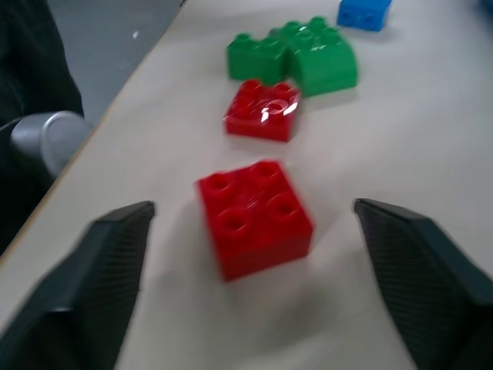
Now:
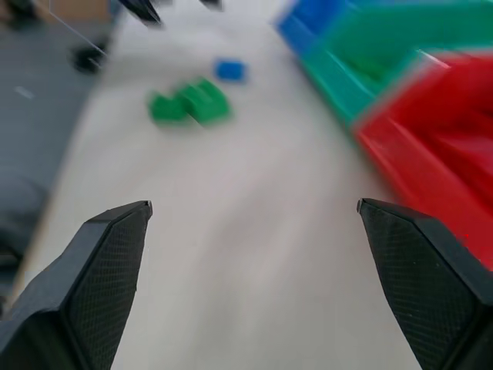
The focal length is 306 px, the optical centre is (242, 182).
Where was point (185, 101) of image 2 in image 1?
[283, 49]
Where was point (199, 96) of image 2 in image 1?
[308, 45]
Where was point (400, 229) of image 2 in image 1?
on the gripper
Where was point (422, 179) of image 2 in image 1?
out of view
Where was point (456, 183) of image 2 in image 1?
out of view
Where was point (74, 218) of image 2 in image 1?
[73, 221]
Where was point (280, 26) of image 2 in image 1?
out of view
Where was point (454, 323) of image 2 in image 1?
on the gripper
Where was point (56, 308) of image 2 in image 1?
on the gripper
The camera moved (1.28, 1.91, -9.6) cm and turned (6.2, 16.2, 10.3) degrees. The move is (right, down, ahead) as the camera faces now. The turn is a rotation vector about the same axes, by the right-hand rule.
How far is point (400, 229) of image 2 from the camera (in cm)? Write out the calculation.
In image 1: it moves with the camera, so can't triangulate
Estimated depth ≈ 7.9 cm
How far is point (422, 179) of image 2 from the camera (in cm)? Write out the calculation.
In image 1: out of view, so can't triangulate
Estimated depth ≈ 16.5 cm
